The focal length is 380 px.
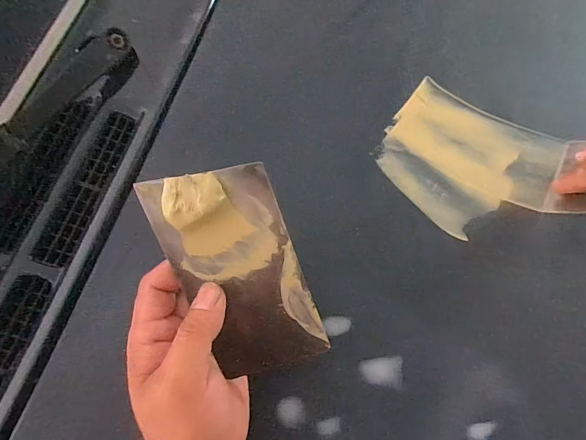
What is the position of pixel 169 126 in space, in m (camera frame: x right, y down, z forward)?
(-0.115, -0.087, 0.353)

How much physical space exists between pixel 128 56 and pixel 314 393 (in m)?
0.347

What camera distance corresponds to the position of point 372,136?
0.335m

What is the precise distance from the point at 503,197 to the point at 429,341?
133 millimetres

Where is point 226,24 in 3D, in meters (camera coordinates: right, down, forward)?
(-0.067, -0.197, 0.385)

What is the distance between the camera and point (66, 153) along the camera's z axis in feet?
1.121

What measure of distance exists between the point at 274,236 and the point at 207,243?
0.040 m

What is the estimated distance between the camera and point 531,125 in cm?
33.5

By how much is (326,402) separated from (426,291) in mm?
111

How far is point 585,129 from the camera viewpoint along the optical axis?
0.330 metres

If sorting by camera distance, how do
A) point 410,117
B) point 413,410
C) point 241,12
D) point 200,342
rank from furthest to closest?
point 241,12
point 410,117
point 413,410
point 200,342

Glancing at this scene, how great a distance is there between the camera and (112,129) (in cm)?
35.8

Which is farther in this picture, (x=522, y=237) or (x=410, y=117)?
(x=410, y=117)

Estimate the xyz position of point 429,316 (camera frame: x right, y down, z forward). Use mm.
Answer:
(103, 73, 286)

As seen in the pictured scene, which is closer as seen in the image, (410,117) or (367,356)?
(367,356)

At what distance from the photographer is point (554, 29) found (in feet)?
1.220

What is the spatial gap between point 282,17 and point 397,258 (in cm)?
26.8

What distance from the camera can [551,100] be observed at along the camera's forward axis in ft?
1.126

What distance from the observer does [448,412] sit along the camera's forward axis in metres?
0.266

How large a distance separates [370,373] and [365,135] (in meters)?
0.195

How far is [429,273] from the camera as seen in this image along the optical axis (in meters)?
0.296

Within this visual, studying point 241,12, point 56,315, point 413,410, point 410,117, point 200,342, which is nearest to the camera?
point 200,342

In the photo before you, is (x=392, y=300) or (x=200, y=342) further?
(x=392, y=300)
